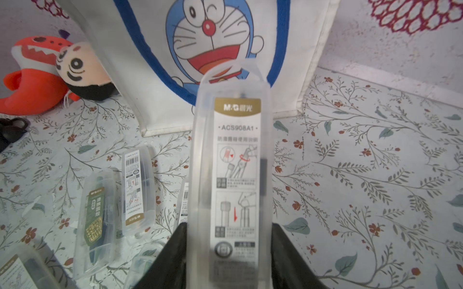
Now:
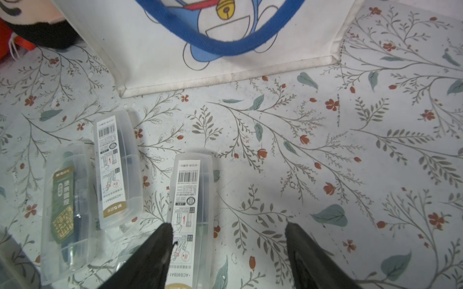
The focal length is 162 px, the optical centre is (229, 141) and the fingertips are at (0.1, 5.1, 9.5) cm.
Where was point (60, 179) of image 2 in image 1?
[93, 196]
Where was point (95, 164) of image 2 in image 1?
[120, 186]
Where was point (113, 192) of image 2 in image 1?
[134, 206]
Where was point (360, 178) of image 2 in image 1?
[319, 197]
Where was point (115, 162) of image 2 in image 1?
[137, 184]
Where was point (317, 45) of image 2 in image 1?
[286, 103]
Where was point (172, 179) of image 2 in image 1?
[178, 198]
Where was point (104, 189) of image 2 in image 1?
[127, 204]
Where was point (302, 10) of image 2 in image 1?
[277, 80]
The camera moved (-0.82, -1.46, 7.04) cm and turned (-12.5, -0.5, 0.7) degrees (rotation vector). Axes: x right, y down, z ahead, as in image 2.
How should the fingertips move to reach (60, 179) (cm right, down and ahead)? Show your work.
Match in image 1: (93, 196)
Lens distortion: small
Corrected for the turn = (93, 196) rotated by (12.5, 0.5, -0.7) degrees = (102, 160)
Parallax in x = 102 − 60 = 42 px
Pixels from centre = 102 − 229 = -127 px
Depth = (focal length × move right − pixels from centre × move ahead) / parallax = (162 × (-0.82) − (-127) × 7.04) / 42 = (-132.84 − (-894.08)) / 42 = 761.24 / 42 = 18.1 cm
Right of the camera ≈ -19.0 cm
Down from the camera ≈ 4.0 cm
Offset = (right, down, depth) − fingertips = (-19.0, 4.0, 18.1) − (0.1, 5.1, 9.5) = (-19.1, -1.1, 8.6) cm
Would closing now pinch that exact spot? no
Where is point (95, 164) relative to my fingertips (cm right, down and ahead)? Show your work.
Match in image 1: (120, 186)
Lens distortion: small
Corrected for the turn = (120, 186) rotated by (12.5, 0.5, -0.7) degrees = (126, 151)
Parallax in x = 126 − 95 = 31 px
Pixels from centre = 126 − 229 = -103 px
Depth = (focal length × move right − pixels from centre × move ahead) / parallax = (162 × (-0.82) − (-103) × 7.04) / 31 = (-132.84 − (-725.12)) / 31 = 592.28 / 31 = 19.1 cm
Right of the camera ≈ -15.8 cm
Down from the camera ≈ 2.5 cm
Offset = (right, down, depth) − fingertips = (-15.8, 2.5, 19.1) − (0.1, 5.1, 9.5) = (-15.9, -2.6, 9.6) cm
Would closing now pinch that exact spot? no
